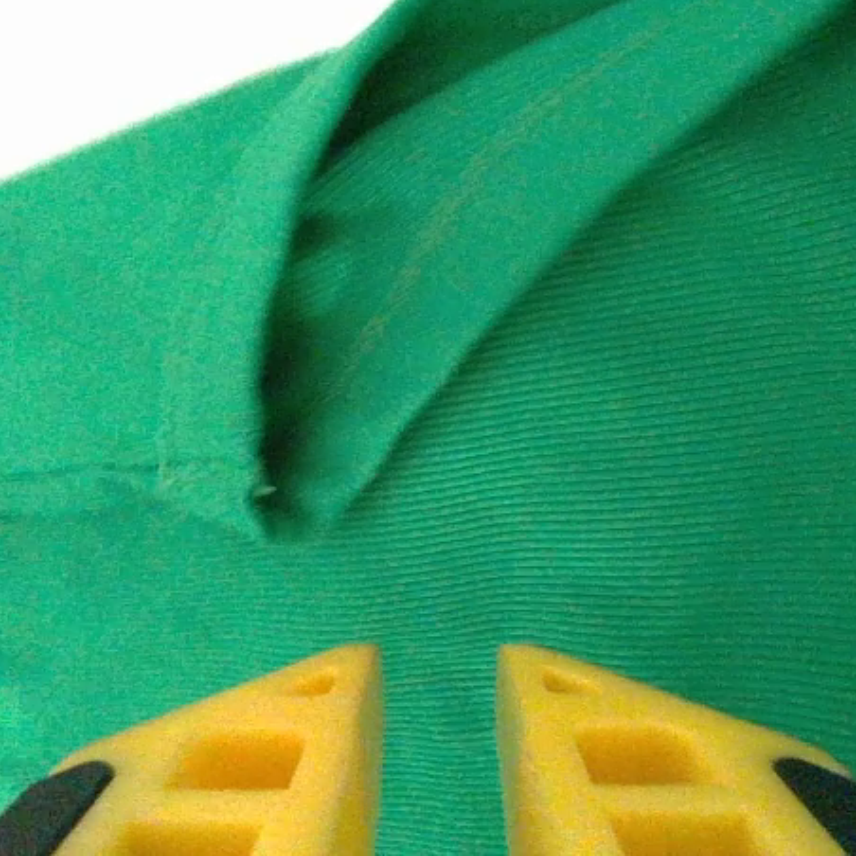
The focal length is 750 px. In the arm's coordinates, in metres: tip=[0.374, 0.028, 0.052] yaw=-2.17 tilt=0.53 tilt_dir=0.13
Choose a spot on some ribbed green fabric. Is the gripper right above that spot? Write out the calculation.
Ribbed green fabric: at (597, 330)
Where the gripper would land: (511, 601)
Offset right in the picture ~ 0.014 m
Offset up in the picture ~ 0.045 m
Picture right, in the arm's axes = (cos(yaw), sin(yaw)) = (cos(-2.17), sin(-2.17)) = (-0.564, -0.826)
Picture up, in the arm's axes = (-sin(yaw), cos(yaw)) = (0.826, -0.564)
Move = offset right * picture right + offset up * picture up = 0.014 * (-0.564, -0.826) + 0.045 * (0.826, -0.564) = (0.029, -0.037) m
New position = tip + move = (0.374, 0.028) + (0.029, -0.037) = (0.403, -0.009) m
Distance to move = sqrt(0.029**2 + (-0.037)**2) = 0.047 m
Lined up (within 0.02 m)? 0.047 >= 0.02, so no
